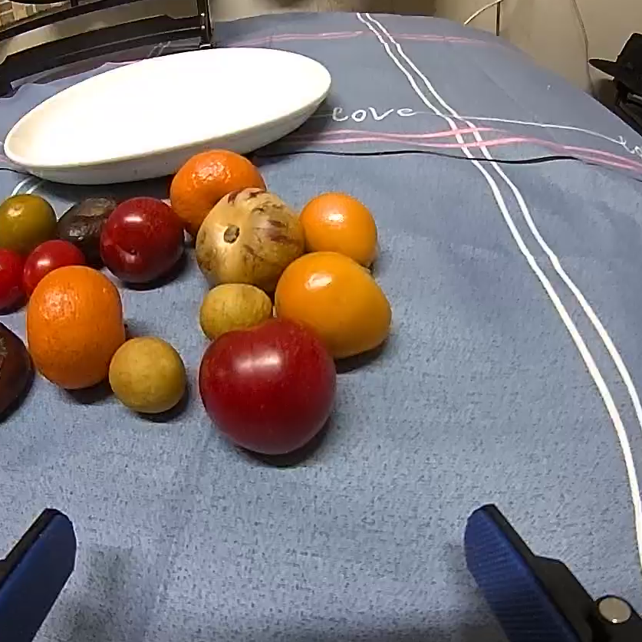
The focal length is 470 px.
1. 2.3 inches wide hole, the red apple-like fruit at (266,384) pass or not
yes
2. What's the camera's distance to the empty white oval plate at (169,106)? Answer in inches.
13.9 inches
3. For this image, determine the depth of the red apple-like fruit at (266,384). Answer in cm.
12.9 centimeters
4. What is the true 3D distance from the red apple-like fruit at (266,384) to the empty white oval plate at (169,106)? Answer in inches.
13.2 inches
